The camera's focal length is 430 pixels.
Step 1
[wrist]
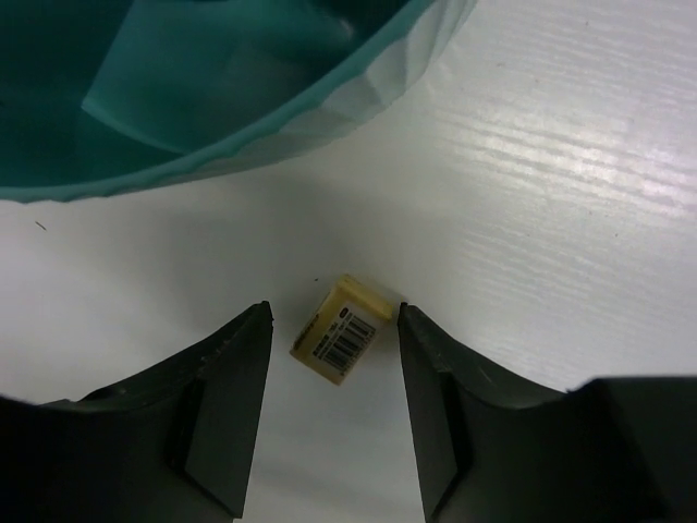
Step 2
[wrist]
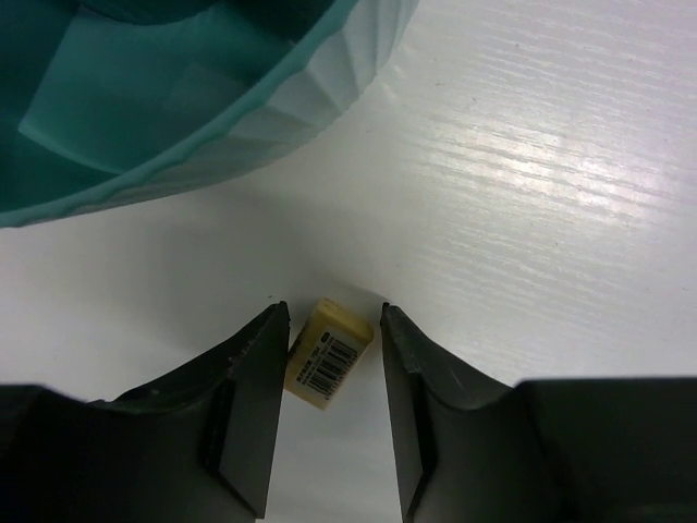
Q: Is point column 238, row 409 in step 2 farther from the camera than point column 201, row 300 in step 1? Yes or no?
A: No
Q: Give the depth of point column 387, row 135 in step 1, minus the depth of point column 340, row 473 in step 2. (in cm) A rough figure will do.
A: -3 centimeters
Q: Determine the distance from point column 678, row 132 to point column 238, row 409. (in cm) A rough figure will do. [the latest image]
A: 15 centimeters
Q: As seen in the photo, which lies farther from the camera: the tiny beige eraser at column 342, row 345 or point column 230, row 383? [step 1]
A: The tiny beige eraser at column 342, row 345
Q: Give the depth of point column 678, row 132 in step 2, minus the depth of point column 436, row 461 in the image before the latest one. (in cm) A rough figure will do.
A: 4 centimeters
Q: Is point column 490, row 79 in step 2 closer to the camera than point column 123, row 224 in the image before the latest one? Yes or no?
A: Yes
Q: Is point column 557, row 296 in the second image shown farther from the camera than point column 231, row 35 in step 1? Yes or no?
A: Yes
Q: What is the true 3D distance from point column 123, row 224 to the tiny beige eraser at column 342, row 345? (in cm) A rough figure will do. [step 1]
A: 9 centimeters
